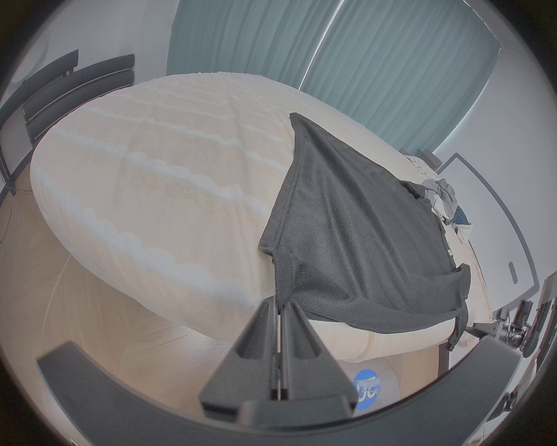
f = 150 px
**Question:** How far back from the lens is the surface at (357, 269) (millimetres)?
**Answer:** 139 mm

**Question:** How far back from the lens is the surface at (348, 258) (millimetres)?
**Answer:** 143 mm

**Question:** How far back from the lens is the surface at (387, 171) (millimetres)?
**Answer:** 369 mm

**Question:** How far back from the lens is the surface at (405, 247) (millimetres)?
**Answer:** 193 mm

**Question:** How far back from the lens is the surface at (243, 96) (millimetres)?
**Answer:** 322 mm

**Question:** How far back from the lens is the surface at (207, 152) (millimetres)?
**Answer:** 149 mm

